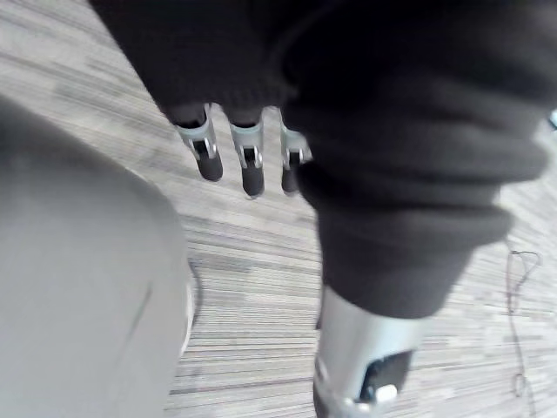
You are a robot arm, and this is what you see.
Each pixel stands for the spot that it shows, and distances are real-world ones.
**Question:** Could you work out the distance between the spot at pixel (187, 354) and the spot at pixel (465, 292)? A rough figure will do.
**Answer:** The distance is about 100 cm.

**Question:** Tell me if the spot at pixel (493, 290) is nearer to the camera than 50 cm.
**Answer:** No

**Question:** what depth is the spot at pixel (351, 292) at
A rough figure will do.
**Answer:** Looks like 8 cm.

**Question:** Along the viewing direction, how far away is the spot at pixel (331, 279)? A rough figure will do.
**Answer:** That's 8 cm.

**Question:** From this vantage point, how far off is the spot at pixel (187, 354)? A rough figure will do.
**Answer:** About 54 cm.

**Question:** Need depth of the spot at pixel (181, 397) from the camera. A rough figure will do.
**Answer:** Looks like 53 cm.

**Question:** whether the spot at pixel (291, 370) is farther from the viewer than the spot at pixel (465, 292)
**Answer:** No

